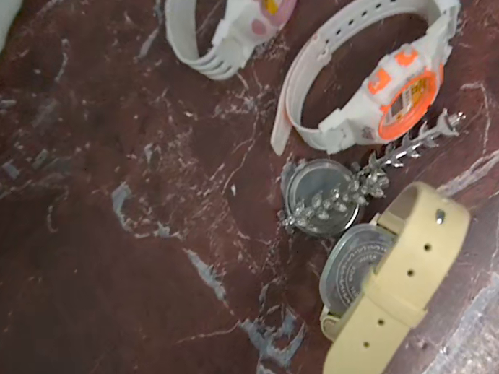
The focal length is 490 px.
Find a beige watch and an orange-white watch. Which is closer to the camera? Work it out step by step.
Beige watch: at (425, 222), depth ≈ 11.9 cm
Orange-white watch: at (396, 93), depth ≈ 15.0 cm
Compare the depths: 11.9 < 15.0
Answer: beige watch
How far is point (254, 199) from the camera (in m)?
0.180
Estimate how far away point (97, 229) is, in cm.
18.1
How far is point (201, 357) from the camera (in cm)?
17.9
